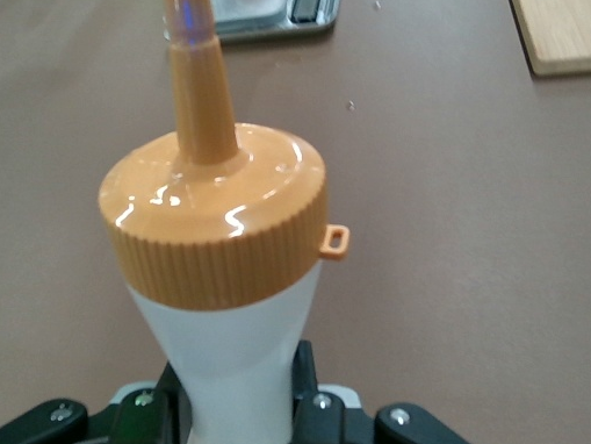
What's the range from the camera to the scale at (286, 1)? 483mm
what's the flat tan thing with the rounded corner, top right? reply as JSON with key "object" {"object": "wooden board"}
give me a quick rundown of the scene A white squeeze bottle with an orange ribbed cap and long nozzle sits between black gripper fingers, above a brown surface. Part of a shiny silver object shows at the top, and the corner of a wooden board is at the top right. A few small droplets or specks are scattered on the surface.
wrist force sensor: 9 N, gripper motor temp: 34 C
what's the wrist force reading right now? 9 N
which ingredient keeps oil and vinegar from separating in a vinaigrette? Mustard, as an emulsifier
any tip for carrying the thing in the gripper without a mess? Keep it upright, grip gently
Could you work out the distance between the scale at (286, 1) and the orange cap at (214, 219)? 467mm
